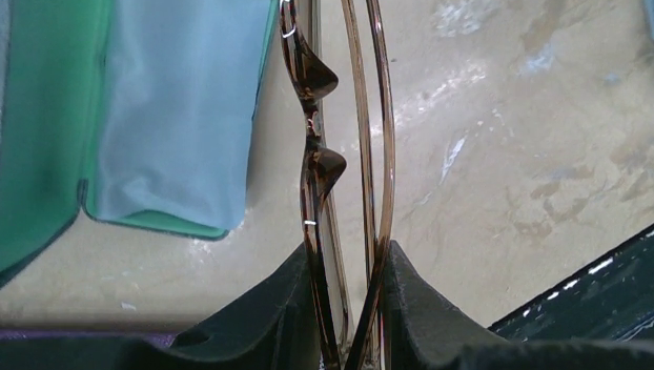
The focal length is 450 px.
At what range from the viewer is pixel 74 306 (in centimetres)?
25.4

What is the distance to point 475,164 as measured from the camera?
248mm

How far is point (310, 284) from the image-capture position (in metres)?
0.103

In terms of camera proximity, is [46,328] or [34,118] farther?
[46,328]

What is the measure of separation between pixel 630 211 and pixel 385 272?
0.797 feet

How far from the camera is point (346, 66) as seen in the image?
0.224 metres

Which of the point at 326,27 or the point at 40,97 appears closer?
the point at 40,97

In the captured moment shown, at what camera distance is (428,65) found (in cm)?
22.7

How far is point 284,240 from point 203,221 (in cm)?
4.6

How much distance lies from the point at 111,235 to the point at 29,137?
0.306 ft

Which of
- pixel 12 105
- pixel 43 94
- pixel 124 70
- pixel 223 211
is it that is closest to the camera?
pixel 12 105

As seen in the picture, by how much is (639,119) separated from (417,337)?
256 millimetres

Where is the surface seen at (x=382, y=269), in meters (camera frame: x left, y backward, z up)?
(-0.014, -0.110, -0.021)

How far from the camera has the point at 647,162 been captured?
0.259 m

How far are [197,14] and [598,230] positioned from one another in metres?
0.262

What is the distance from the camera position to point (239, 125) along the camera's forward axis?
0.698ft

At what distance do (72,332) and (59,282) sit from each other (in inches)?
1.06

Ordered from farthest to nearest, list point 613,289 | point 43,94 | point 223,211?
point 613,289 > point 223,211 > point 43,94

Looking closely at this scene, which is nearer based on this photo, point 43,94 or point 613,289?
point 43,94

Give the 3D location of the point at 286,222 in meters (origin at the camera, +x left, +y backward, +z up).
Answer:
(0.021, -0.249, -0.020)

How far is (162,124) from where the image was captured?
0.211 m

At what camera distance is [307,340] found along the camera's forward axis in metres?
0.088

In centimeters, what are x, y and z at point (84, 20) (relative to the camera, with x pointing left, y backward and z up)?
(9.1, -17.8, 6.2)
